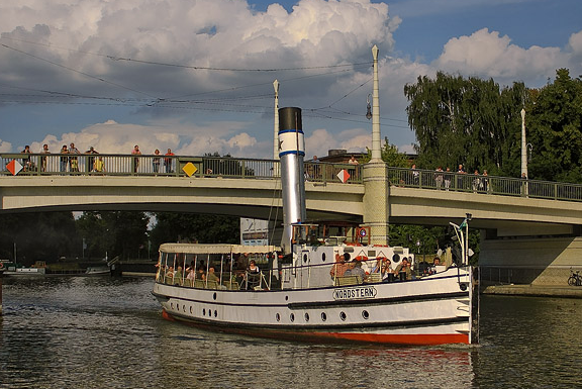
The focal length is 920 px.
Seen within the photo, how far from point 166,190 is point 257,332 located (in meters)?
14.3

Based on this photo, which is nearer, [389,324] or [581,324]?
[389,324]

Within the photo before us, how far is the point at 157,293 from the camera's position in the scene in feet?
159

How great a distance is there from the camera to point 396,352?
32190 millimetres

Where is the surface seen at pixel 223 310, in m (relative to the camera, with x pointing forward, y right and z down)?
(40.62, -2.92, 5.08)

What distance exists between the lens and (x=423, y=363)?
29396mm

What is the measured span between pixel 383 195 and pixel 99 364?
87.8 ft

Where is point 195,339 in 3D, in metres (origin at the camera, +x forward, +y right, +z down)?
(38.03, -3.88, 5.94)

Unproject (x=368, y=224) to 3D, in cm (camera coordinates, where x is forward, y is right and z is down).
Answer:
(5478, 460, 181)

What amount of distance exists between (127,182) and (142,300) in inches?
888

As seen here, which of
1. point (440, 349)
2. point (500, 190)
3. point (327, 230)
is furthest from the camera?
point (500, 190)

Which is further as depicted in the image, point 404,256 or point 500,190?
point 500,190

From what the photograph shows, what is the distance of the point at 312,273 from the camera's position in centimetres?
3683

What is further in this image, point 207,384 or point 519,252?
point 519,252

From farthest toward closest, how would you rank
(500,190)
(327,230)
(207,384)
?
(500,190) → (327,230) → (207,384)

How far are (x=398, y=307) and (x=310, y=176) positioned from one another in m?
22.0

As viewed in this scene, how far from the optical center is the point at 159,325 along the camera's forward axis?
4552 cm

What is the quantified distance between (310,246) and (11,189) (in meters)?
18.5

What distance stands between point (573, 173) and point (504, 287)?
14021mm

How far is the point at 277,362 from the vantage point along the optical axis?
100 ft

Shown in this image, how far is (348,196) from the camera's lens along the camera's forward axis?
183 feet

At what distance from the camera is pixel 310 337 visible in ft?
117

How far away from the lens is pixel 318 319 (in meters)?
35.2
